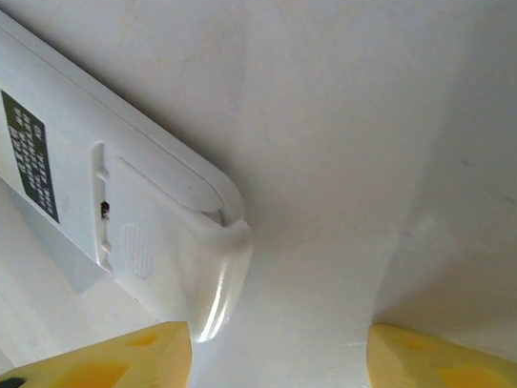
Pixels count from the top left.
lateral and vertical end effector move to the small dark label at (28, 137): 6.5 cm to the left, 4.5 cm up
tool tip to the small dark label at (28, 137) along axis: 2.3 cm
